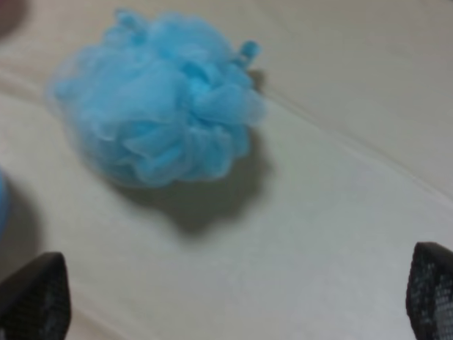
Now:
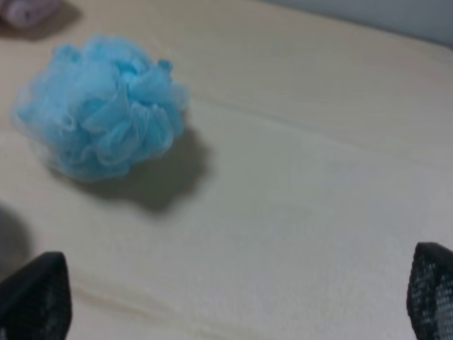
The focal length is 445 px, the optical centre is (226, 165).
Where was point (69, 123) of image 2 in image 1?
[108, 134]
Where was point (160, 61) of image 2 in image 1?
[244, 45]
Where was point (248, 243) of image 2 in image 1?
[284, 300]
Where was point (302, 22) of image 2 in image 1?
[436, 10]
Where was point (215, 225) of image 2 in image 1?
[251, 267]
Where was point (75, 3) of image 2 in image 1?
out of view
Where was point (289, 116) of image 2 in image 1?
[380, 141]
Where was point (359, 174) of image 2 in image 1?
[440, 241]
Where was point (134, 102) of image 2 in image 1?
[193, 126]
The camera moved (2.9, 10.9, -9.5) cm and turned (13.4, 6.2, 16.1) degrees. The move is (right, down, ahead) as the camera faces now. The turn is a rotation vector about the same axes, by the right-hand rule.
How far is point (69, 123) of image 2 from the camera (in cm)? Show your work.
In image 1: (108, 134)
Lens distortion: small
Corrected for the turn = (108, 134) rotated by (-13.4, -6.2, -16.1) degrees = (63, 282)
Parallax in y = 282 − 123 = 159 px
Pixels from centre = 282 − 165 = 117 px
Depth = (focal length × move down − pixels from centre × move ahead) / parallax = (445 × 10.9 − 117 × (-9.5)) / 159 = (4850.5 − (-1111.5)) / 159 = 5962 / 159 = 37.5 cm
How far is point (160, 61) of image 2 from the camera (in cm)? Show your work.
In image 1: (244, 45)
Lens distortion: small
Corrected for the turn = (244, 45) rotated by (-13.4, -6.2, -16.1) degrees = (178, 157)
Parallax in y = 157 − 61 = 96 px
Pixels from centre = 157 − 165 = -8 px
Depth = (focal length × move down − pixels from centre × move ahead) / parallax = (445 × 10.9 − (-8) × (-9.5)) / 96 = (4850.5 − 76) / 96 = 4774.5 / 96 = 49.7 cm
